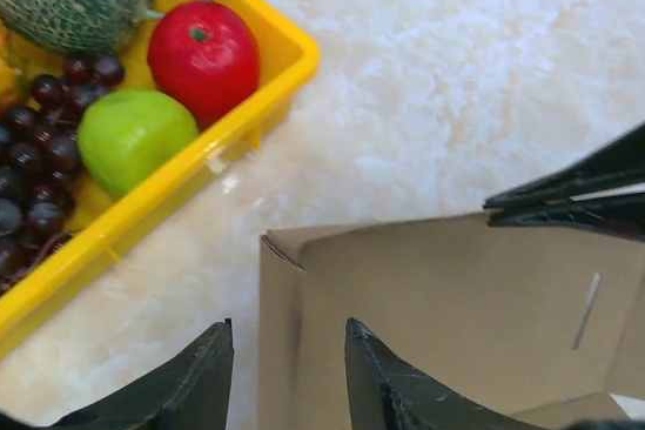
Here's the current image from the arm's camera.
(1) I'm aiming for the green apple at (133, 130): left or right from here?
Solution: left
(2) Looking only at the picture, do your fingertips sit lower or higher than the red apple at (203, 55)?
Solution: lower
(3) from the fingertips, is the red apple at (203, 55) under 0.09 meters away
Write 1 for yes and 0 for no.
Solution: 0
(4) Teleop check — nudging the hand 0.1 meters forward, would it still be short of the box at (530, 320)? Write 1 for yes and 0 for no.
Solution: 0
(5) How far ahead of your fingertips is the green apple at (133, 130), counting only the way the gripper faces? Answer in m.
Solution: 0.150 meters
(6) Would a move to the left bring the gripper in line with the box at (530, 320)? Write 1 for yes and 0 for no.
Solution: 0
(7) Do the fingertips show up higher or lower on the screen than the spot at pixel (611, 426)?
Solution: higher
